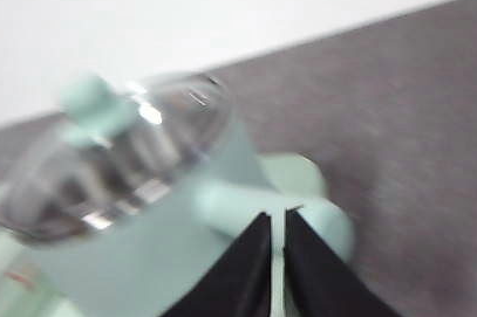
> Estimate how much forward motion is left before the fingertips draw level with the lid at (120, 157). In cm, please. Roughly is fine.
Close to 18 cm.
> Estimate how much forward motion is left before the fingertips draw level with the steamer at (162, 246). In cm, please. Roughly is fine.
Close to 13 cm.
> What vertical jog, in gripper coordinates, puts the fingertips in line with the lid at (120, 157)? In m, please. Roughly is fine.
The up/down move of the end effector in its own frame that lines it up with the lid at (120, 157) is 0.07 m down.
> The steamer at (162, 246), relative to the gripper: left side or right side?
I'm going with left.
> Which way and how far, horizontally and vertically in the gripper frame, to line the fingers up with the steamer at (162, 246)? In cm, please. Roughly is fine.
Move 6 cm to the left and 10 cm down.
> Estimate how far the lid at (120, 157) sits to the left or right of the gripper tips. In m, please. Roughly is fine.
From here, 0.09 m to the left.
